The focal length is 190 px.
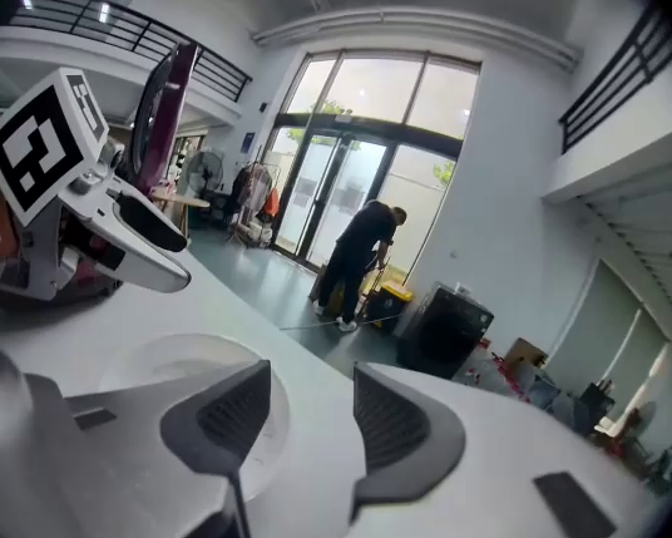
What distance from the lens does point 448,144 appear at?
222.2 centimetres

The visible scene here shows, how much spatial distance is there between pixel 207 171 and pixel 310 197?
2.085 m

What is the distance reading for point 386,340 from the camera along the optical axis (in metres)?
2.085

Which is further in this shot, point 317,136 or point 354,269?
point 317,136

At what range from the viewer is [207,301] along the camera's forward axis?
0.364 meters

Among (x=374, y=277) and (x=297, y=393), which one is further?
(x=374, y=277)

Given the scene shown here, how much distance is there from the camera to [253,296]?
1.871m

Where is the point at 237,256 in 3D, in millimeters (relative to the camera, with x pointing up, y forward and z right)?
(198, 2654, -1505)

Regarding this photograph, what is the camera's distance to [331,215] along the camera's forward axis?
3050 mm

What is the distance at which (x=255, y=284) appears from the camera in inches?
83.37

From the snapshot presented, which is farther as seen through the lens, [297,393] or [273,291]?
[273,291]

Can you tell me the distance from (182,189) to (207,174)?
155.8 centimetres

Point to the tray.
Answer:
(183, 376)

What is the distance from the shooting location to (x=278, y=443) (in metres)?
0.169

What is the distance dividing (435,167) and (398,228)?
105.1 centimetres

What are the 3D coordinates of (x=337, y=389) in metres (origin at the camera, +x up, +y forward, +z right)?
(-0.213, 0.302, 0.007)

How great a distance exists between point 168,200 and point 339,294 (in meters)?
1.930

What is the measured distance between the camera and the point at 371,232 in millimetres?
1677
